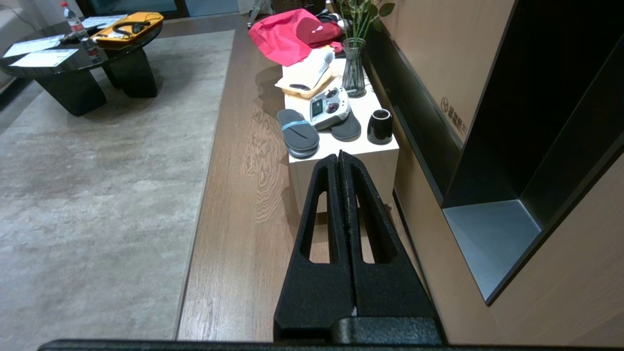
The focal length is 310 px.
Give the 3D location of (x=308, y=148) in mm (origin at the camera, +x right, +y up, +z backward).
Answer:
(-13, 83, -1065)

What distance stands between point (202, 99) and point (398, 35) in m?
1.443

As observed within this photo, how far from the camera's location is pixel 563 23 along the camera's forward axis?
0.631 meters

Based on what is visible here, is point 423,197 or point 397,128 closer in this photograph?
point 423,197

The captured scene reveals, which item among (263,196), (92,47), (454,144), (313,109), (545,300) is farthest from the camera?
(92,47)

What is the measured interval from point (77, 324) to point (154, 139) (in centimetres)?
106.2

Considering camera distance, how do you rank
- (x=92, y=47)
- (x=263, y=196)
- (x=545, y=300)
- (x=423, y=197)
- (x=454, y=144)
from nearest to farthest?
(x=545, y=300) < (x=454, y=144) < (x=423, y=197) < (x=263, y=196) < (x=92, y=47)

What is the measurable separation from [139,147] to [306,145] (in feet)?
4.079

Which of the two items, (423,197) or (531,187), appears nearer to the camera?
(531,187)

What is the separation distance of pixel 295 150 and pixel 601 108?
81.2cm

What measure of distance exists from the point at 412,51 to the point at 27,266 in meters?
1.764

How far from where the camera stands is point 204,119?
6.507ft

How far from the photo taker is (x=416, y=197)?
1.138 metres

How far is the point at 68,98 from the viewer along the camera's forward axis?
1997 mm

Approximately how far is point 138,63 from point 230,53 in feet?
2.589

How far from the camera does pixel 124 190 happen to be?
5.218ft

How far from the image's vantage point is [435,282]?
1.043 meters

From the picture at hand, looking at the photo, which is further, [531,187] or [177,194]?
[177,194]

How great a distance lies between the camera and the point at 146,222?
56.82 inches

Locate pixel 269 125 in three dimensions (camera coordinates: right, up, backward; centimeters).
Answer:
(-25.3, 28.3, -188.7)

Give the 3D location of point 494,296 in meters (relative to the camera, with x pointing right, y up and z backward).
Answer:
(0.398, -0.271, -0.675)

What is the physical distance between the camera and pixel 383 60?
1348 millimetres

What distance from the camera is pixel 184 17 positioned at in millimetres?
3289
